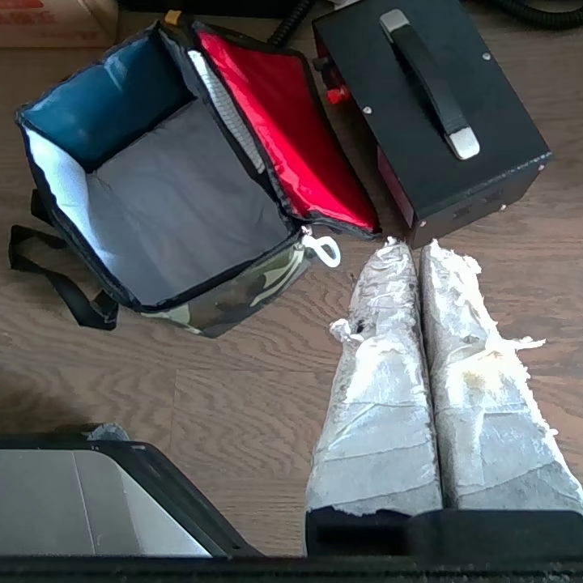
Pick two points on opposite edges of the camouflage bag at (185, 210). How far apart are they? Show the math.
Actual size ≈ 33.4 cm
Edge pixels: (98, 62), (248, 316)
Apparent size = √((248 - 98)² + (316 - 62)²) = 295 px
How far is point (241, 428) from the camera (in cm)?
65.5
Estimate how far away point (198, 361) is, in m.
0.673
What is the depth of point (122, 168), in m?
0.725
